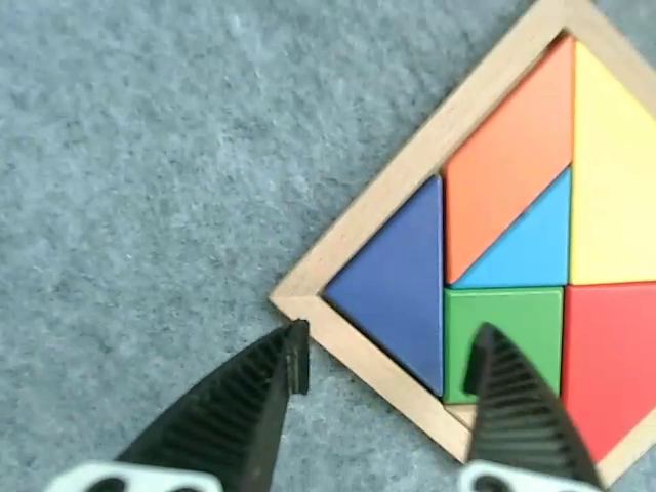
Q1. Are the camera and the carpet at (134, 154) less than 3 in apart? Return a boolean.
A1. False

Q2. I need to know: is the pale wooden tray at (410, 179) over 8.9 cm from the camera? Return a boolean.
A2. True

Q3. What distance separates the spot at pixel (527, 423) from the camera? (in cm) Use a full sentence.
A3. The spot at pixel (527, 423) appears at a camera distance of 8.8 cm.

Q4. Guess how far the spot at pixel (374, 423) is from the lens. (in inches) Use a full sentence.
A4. The range from the camera to the spot at pixel (374, 423) is 5.9 in.

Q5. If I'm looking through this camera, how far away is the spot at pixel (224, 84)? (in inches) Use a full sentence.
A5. Seen from the camera, the spot at pixel (224, 84) lies at a depth of 5.3 in.

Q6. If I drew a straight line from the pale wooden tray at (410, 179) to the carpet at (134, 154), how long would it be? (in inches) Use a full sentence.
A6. The distance of the pale wooden tray at (410, 179) from the carpet at (134, 154) is about 3.2 in.

